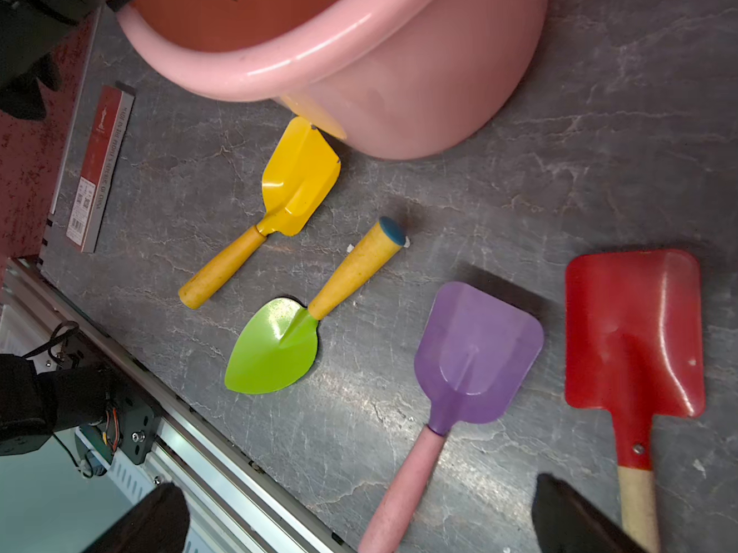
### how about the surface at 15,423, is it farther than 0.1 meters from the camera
yep

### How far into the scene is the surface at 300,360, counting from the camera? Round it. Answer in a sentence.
The depth of the surface at 300,360 is 33 centimeters.

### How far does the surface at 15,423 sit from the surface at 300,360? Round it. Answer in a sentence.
The surface at 15,423 lies at a distance from the surface at 300,360 of about 27 centimeters.

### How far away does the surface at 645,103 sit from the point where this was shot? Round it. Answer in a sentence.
The range from the camera to the surface at 645,103 is 24 centimeters.

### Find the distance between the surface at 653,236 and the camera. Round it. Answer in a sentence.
The z-distance from the camera to the surface at 653,236 is 24 centimeters.

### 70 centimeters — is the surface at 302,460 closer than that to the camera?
yep

